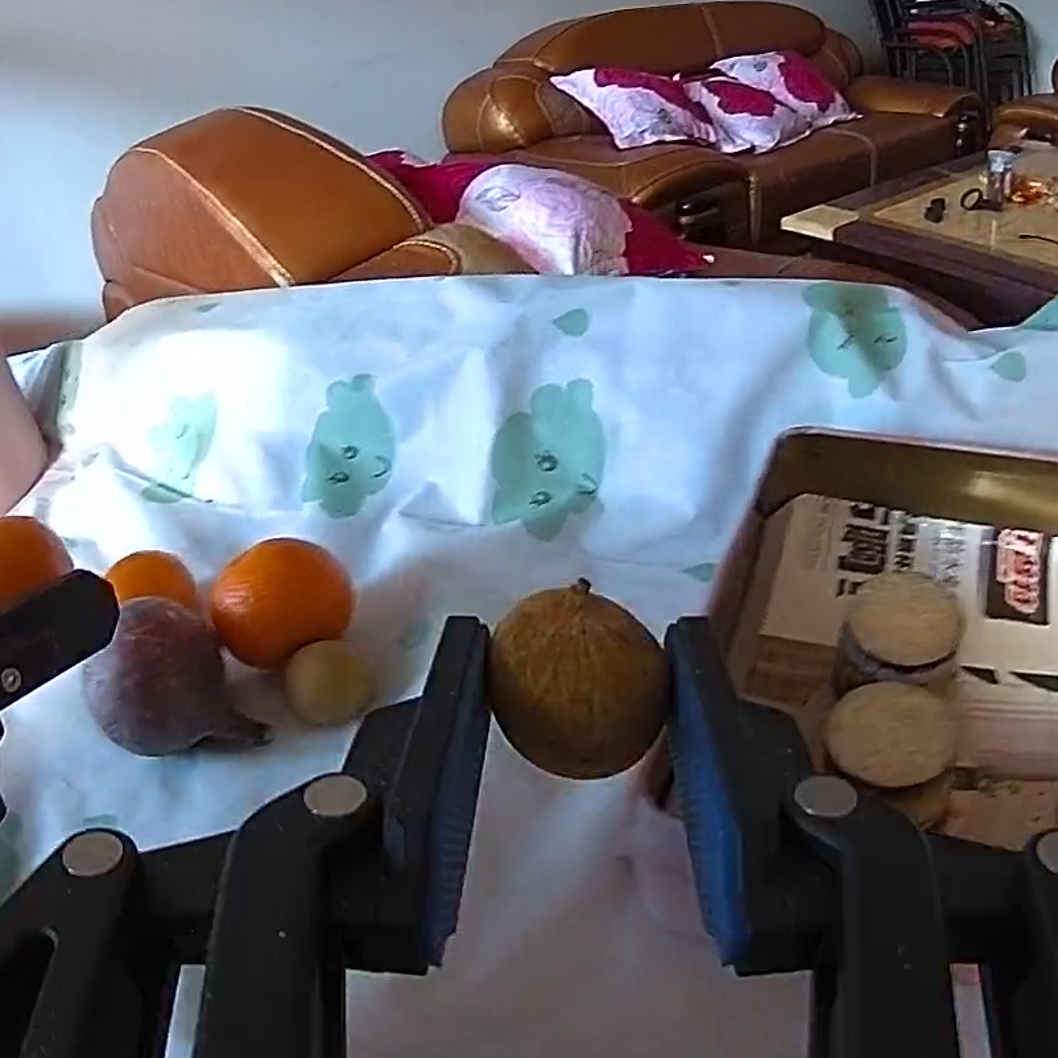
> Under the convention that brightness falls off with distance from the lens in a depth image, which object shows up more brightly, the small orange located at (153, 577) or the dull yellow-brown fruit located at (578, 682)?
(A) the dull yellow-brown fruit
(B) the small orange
(A)
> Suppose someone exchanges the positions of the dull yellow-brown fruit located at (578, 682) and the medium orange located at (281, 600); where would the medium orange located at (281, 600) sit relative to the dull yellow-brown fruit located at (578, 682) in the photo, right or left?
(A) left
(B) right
(B)
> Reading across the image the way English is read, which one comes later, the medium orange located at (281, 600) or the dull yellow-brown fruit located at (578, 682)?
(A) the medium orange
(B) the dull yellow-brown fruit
(B)
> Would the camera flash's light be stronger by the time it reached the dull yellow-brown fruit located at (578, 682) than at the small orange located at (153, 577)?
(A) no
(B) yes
(B)
